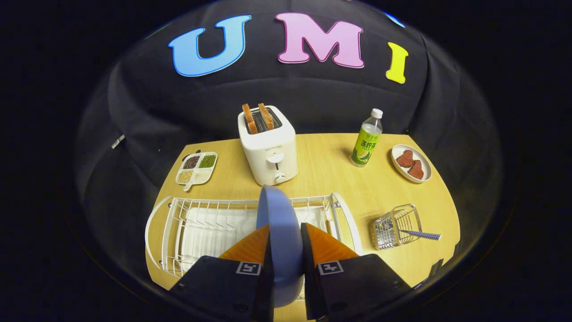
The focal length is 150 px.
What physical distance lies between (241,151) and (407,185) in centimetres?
59.6

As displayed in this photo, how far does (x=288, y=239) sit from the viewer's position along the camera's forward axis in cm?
10.0

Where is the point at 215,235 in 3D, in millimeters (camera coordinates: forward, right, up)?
(283, -180, -188)

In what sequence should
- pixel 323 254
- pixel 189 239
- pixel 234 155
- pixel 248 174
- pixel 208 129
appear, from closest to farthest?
pixel 323 254, pixel 189 239, pixel 248 174, pixel 234 155, pixel 208 129

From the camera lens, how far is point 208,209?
32.6 cm

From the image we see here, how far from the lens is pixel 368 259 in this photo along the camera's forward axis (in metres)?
0.062

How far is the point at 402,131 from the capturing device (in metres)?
0.719

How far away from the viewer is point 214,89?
1.331ft

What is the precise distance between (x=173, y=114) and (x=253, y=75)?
0.386 m

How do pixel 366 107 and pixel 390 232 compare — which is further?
pixel 366 107

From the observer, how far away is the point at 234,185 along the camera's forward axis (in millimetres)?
400

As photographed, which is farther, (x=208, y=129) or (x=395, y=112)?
(x=395, y=112)

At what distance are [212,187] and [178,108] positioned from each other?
1.353 ft

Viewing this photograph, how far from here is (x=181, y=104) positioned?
0.410m

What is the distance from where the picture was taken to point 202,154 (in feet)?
1.576

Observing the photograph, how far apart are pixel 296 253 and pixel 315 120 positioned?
0.594m

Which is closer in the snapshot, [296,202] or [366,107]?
[296,202]

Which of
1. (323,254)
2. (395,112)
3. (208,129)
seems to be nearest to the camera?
(323,254)

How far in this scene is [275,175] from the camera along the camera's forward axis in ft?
1.191

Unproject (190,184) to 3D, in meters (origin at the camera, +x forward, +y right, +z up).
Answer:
(0.387, -0.318, -0.062)

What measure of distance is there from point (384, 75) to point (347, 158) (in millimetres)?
499

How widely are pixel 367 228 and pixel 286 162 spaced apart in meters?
0.277

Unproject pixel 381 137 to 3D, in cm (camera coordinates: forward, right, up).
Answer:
(55.1, 40.7, 15.4)
